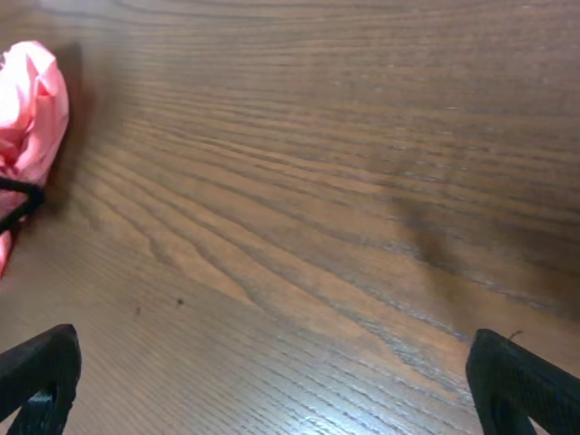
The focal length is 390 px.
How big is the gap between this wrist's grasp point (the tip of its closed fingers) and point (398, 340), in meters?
0.101

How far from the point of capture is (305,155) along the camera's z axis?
0.233m

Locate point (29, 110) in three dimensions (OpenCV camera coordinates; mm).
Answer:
(-256, -105, 372)

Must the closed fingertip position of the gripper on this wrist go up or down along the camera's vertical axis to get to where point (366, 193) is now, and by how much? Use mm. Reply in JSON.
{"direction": "up", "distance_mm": 47}

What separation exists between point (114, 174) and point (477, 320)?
0.286m

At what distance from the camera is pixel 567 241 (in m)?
0.159

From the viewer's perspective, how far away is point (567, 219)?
0.161 m

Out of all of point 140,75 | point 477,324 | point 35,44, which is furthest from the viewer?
point 35,44

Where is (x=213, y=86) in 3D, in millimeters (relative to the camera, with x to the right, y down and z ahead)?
(-58, -98, 292)

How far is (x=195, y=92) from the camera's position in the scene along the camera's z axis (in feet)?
0.986

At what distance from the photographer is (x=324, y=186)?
0.220 metres

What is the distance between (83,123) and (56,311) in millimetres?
179

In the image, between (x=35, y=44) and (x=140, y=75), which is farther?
(x=35, y=44)

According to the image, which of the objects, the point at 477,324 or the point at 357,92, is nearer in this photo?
the point at 477,324

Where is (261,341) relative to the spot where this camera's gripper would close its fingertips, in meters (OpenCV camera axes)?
(-0.011, 0.033, 0.117)

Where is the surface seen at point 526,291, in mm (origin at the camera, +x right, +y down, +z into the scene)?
(95, 30, 160)

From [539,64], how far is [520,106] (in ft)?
0.072

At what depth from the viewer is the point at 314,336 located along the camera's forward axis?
0.198 metres

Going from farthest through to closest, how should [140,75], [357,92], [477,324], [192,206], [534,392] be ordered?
[140,75], [192,206], [357,92], [477,324], [534,392]

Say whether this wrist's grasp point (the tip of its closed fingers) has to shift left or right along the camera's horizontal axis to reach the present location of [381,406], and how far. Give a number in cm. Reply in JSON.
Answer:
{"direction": "right", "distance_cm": 4.4}

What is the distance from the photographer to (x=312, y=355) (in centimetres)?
19.6

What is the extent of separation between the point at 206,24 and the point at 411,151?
0.706 ft

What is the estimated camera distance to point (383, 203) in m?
0.200

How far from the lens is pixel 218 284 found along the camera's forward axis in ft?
0.778

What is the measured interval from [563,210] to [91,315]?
0.298 meters

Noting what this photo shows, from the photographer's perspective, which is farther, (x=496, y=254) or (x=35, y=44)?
(x=35, y=44)

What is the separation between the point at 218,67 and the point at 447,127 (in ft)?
0.592
